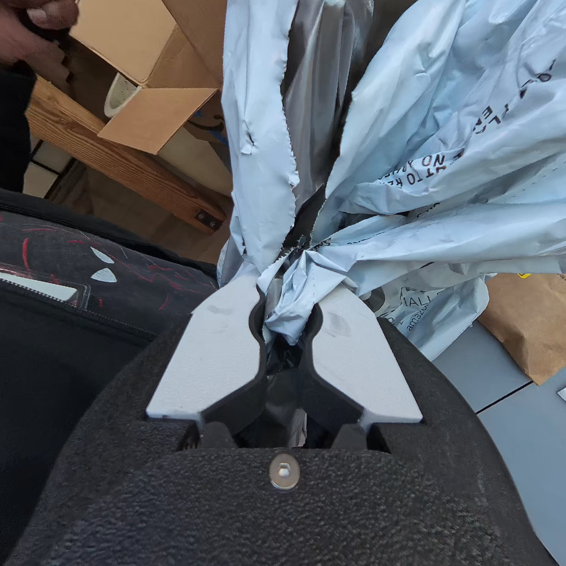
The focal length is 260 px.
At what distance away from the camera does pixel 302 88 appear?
8.2cm

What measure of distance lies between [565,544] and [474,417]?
462 mm

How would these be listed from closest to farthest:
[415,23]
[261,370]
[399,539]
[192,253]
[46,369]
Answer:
1. [399,539]
2. [261,370]
3. [415,23]
4. [46,369]
5. [192,253]

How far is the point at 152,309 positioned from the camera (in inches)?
8.61

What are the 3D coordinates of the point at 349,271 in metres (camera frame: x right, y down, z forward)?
(0.027, -0.005, 0.107)

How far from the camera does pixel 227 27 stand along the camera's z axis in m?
0.09

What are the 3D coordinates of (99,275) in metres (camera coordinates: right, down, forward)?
(-0.146, -0.005, 0.211)

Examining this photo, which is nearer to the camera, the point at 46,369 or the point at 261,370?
the point at 261,370

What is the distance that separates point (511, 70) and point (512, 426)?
441 millimetres

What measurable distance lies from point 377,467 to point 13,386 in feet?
0.63

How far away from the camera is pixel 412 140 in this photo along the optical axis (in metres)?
0.10

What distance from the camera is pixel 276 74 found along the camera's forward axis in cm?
8.1

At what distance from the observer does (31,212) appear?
22.5 centimetres

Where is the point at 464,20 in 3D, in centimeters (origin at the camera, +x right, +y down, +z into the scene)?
(6.6, -9.4, 9.7)

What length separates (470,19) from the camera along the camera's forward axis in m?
0.09

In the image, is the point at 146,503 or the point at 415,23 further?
the point at 415,23

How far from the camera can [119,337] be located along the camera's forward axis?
0.632ft

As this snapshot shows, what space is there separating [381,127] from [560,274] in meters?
0.38

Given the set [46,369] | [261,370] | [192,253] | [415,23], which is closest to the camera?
[261,370]

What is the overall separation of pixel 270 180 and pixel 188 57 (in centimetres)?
106.4

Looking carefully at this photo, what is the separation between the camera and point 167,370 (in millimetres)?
73

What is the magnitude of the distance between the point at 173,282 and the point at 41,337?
4.02 inches
